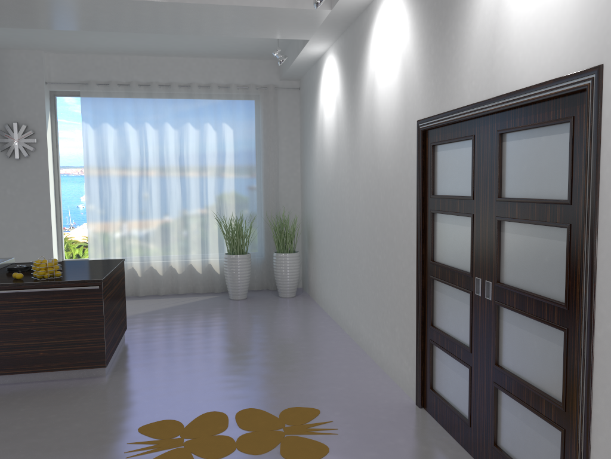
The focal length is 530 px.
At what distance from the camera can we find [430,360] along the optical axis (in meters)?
3.68

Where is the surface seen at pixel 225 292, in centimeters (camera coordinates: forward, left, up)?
(808, 123, -96)

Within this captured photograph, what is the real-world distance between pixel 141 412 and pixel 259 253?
4.44 m

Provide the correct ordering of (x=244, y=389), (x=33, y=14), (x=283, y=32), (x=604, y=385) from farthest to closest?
(x=283, y=32) > (x=33, y=14) > (x=244, y=389) > (x=604, y=385)

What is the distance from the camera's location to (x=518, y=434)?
8.84 ft

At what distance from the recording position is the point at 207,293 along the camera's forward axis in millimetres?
8003

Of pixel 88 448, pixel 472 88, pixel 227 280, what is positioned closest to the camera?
pixel 472 88

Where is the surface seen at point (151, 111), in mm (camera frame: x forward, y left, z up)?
(7657, 2232, 1705)

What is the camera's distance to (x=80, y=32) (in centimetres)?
644

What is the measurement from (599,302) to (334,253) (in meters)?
4.24

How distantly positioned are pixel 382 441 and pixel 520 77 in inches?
89.9

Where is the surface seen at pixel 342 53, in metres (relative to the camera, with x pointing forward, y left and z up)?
(5.63, -0.39, 1.87)

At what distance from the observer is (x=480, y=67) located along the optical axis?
113 inches

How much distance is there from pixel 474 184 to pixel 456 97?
0.55 meters

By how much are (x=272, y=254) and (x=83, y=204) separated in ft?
9.46

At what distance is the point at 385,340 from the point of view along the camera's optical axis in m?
4.55

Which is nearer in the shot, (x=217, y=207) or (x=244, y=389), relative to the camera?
(x=244, y=389)

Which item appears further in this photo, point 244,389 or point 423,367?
point 244,389

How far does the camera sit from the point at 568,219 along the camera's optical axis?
2250 mm

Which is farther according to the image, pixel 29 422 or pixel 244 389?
pixel 244 389

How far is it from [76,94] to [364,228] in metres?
5.03

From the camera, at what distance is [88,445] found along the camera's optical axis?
3.34 m

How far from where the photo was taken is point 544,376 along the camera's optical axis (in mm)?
2471
